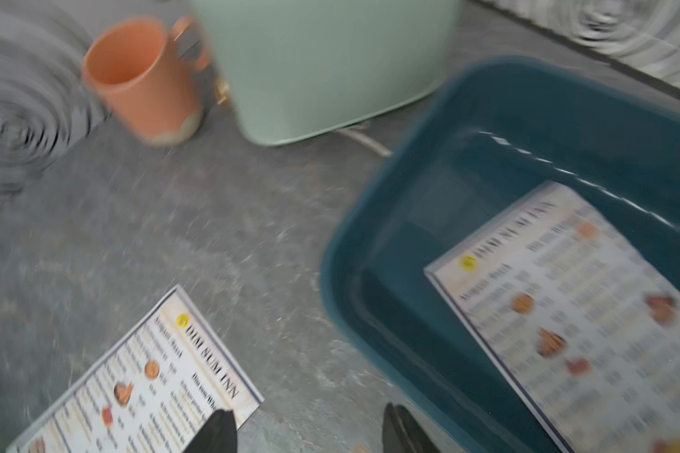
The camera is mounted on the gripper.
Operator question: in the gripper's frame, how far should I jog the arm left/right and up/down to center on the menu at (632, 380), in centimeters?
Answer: It's 23.0 cm to the right and 8.9 cm down.
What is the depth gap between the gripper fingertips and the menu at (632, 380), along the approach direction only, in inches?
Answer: About 3.7 in.
